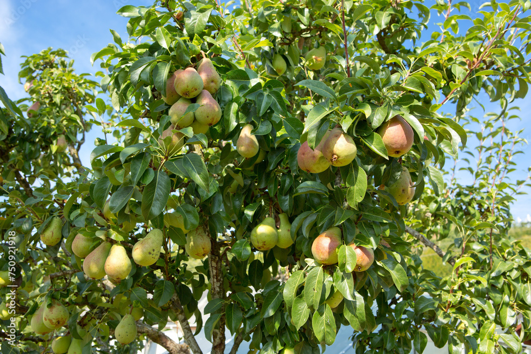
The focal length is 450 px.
1. If I'm looking through this camera, how far away is the cluster of pears at (188, 95)? [centimeters]
96.9 cm
2. In three-dimensional space, how far apart are the surface at (393, 250) and the ripe pear at (396, 136)? [centimeters]
27.4 cm
3. Say the depth of the ripe pear at (396, 136). [centimeters]
83.3 cm
4. Camera distance of the surface at (333, 114)? [centimeters]
87.8 cm
5. The green leaf at (155, 195) to the cluster of pears at (188, 95), how far? [centimeters]
25.1 cm
